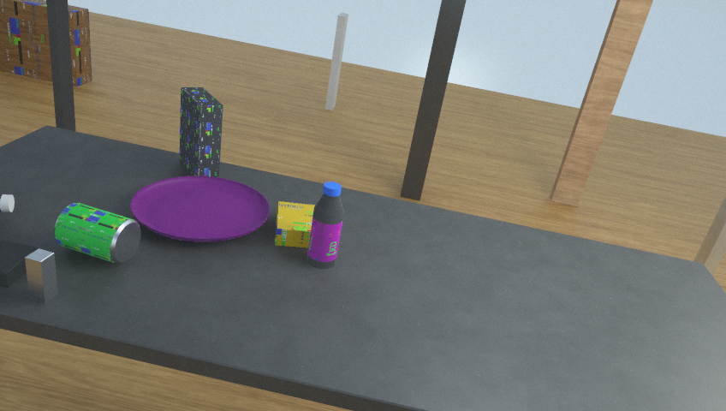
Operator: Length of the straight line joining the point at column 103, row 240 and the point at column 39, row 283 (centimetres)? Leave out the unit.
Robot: 11
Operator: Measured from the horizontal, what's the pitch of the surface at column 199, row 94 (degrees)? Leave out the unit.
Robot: 0
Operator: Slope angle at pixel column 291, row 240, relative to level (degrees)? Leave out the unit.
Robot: 90
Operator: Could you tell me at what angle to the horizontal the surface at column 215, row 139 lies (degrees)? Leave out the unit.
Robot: 90
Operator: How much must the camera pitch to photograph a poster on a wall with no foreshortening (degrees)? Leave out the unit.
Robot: 26
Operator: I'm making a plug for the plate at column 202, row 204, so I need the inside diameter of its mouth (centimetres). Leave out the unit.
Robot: 25
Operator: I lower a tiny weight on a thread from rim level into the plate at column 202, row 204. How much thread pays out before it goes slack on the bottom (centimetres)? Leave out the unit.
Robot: 2
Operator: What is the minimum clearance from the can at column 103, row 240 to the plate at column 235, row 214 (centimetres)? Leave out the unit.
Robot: 4
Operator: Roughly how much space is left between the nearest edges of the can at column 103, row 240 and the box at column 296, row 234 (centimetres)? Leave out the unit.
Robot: 23
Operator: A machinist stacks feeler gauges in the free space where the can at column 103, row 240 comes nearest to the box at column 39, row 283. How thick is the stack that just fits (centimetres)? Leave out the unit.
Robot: 8
